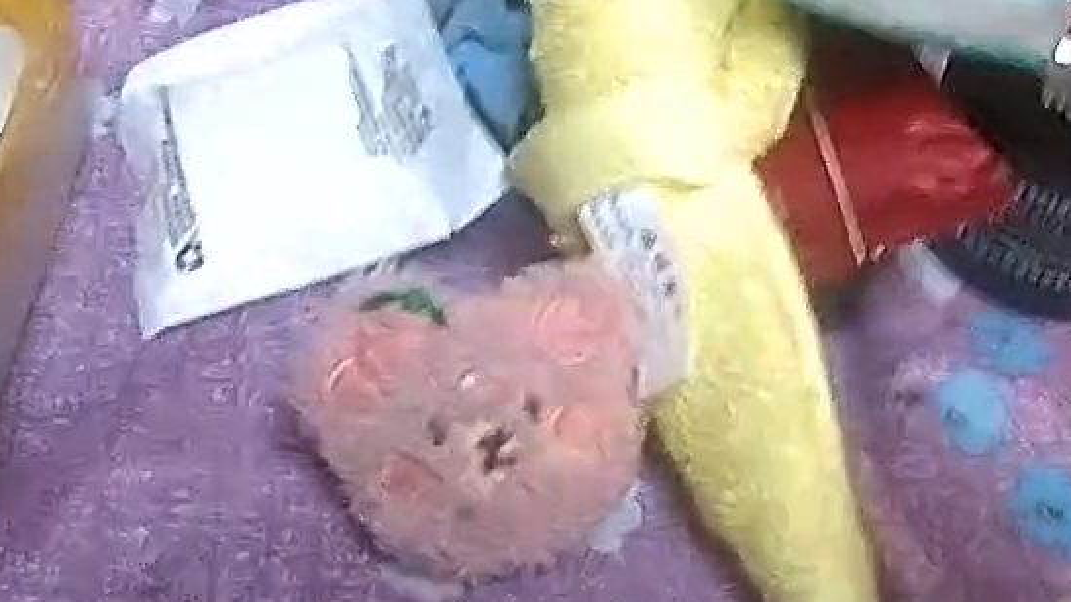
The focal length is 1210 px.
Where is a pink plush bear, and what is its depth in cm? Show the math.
Location: (483, 434)
Endpoints: (310, 447), (645, 406)
Size in pixels = √((645 − 310)² + (447 − 406)²) = 337 px
Real size ≈ 5.4 cm
Depth = focal length × real size / size in pixels = 1210 × 5.4 / 337 = 19.4 cm
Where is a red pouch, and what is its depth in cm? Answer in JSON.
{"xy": [895, 159], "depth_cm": 21.1}
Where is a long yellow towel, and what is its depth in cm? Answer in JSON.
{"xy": [699, 189], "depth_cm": 19.9}
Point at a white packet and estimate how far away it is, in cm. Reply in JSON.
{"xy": [306, 150], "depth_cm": 25.3}
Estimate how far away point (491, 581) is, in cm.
19.5
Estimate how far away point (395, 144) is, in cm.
25.1
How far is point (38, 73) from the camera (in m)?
0.225
